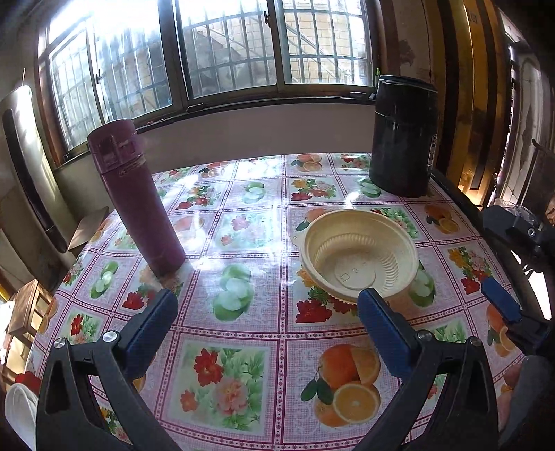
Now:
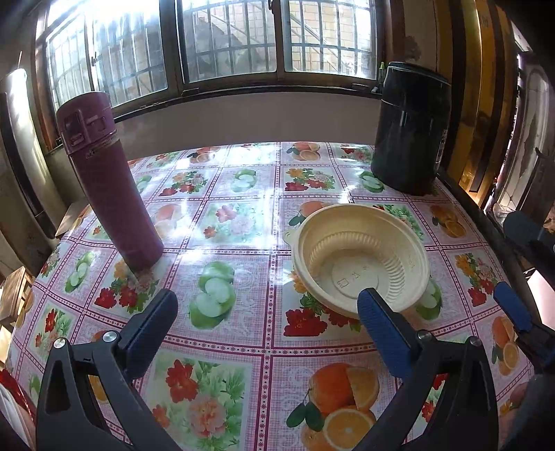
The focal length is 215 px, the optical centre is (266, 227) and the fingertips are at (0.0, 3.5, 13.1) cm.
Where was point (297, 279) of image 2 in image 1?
[305, 275]
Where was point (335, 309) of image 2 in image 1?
[339, 298]
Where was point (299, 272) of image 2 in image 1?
[307, 269]
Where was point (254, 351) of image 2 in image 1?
[270, 336]
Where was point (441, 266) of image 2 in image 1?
[434, 260]
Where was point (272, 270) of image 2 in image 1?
[283, 269]
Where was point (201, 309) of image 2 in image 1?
[223, 305]
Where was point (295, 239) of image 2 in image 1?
[301, 242]
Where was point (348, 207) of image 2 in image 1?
[347, 213]
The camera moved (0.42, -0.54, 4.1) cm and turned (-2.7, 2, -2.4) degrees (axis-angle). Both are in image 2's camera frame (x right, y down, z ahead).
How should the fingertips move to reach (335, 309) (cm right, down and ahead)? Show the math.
Match in image 1: (339, 298)
Lens distortion: too large to triangulate
Depth by eye ~ 15.2 cm
Right of the camera ~ 5.4 cm
Down from the camera ~ 6.4 cm
From the fingertips = (right, down, depth) - fingertips = (5.4, 6.4, 15.2) - (0.0, 3.5, 13.1) = (5.4, 2.9, 2.1) cm
Would the fingertips close on that exact spot? no
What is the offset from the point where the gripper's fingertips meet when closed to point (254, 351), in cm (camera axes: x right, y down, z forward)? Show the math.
Match in image 1: (270, 336)
Lens distortion: too large to triangulate
Depth by eye ~ 16.8 cm
Right of the camera ~ -1.1 cm
Down from the camera ~ 11.0 cm
From the fingertips = (right, down, depth) - fingertips = (-1.1, 11.0, 16.8) - (0.0, 3.5, 13.1) = (-1.1, 7.5, 3.7) cm
Would the fingertips close on that exact spot? no
